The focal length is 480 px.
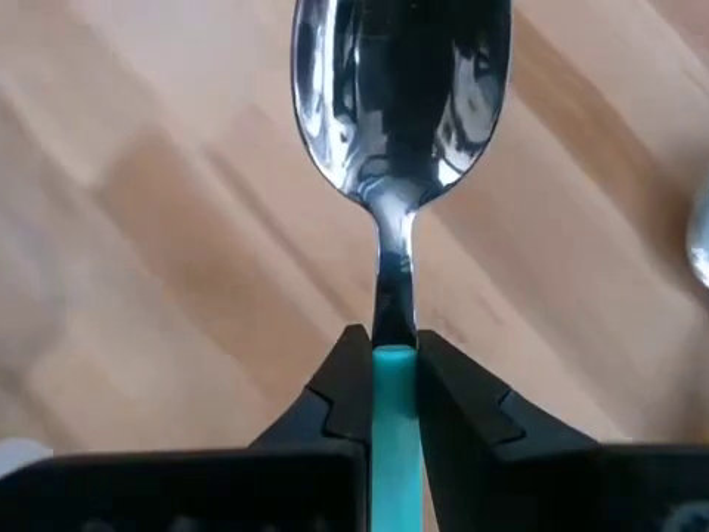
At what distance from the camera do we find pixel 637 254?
5.70 inches

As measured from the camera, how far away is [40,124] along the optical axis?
0.175 m

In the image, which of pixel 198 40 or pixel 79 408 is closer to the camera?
pixel 198 40

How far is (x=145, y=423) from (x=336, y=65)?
153 mm

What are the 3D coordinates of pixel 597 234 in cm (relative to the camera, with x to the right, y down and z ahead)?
(7.5, -1.0, 14.6)

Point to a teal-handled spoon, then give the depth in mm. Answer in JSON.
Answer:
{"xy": [402, 133], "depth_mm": 101}

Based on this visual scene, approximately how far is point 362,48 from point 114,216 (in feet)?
0.395

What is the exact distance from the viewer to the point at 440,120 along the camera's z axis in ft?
0.332

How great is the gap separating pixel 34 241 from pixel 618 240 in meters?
0.206

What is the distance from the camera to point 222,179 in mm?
165

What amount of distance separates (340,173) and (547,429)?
0.063 meters

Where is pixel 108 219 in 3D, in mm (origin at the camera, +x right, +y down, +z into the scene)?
(-90, -17, 174)

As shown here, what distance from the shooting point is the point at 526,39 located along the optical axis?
0.142m

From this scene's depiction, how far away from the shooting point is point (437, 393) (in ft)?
0.251

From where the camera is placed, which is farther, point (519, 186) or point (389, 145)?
point (519, 186)

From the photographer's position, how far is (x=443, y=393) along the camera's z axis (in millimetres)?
74

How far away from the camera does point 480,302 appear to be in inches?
6.09

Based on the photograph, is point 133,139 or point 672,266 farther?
point 133,139
